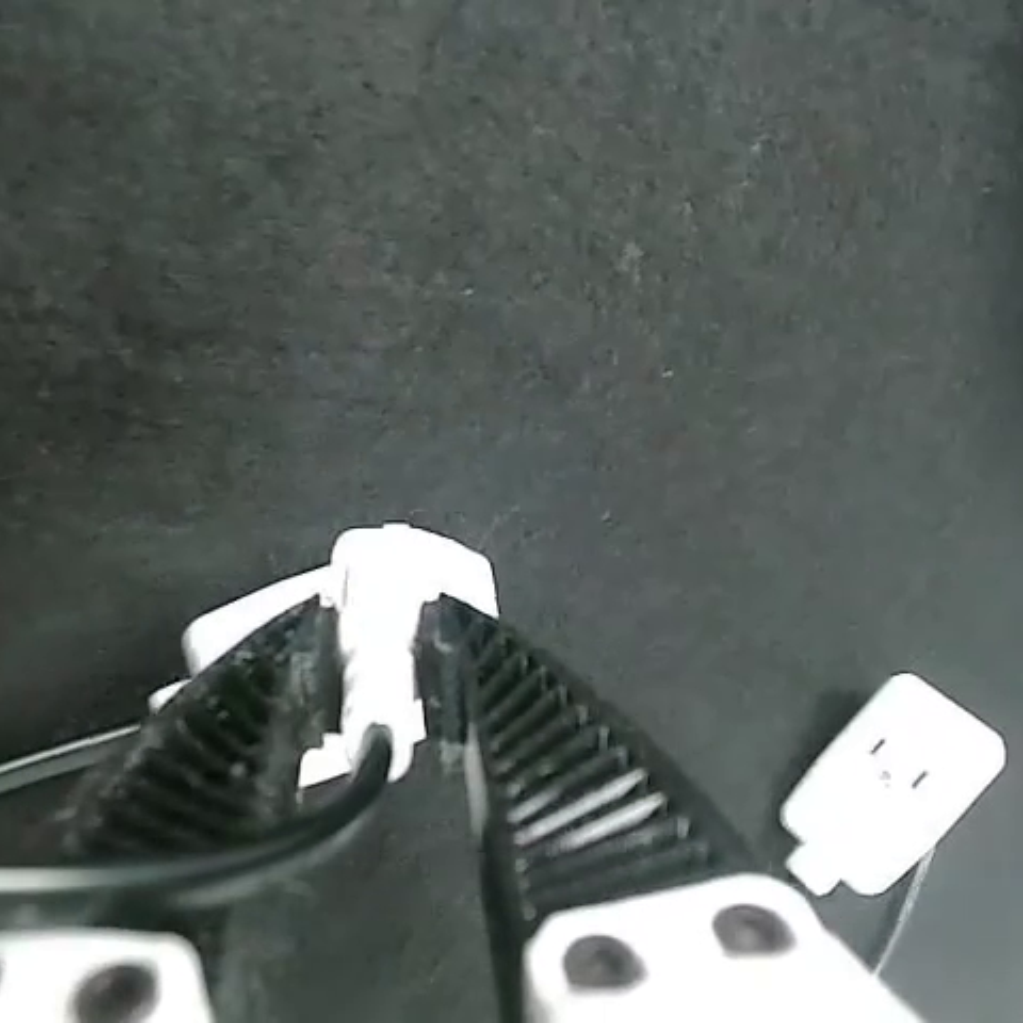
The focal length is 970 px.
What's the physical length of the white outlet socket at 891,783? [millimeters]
58
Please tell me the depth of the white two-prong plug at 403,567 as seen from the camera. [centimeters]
13.6
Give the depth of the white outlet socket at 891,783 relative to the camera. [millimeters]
234
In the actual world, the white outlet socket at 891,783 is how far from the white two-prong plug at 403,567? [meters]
0.161
